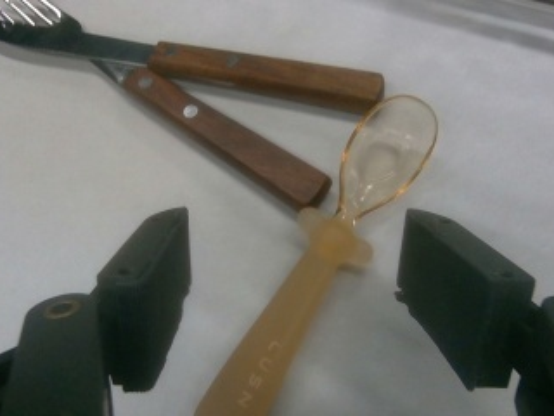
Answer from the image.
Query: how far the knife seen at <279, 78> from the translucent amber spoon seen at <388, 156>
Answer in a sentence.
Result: It comes to 5.2 centimeters.
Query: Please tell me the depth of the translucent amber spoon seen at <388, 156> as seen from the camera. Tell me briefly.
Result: Looks like 14.3 centimeters.
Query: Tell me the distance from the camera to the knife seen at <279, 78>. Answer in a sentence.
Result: I'd say 14.9 centimeters.
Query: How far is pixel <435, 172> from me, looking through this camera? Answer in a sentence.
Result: I'd say 13.9 centimeters.
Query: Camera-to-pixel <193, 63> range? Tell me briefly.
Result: 15.4 centimeters from the camera.
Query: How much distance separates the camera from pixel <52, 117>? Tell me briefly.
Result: Approximately 16.3 centimeters.
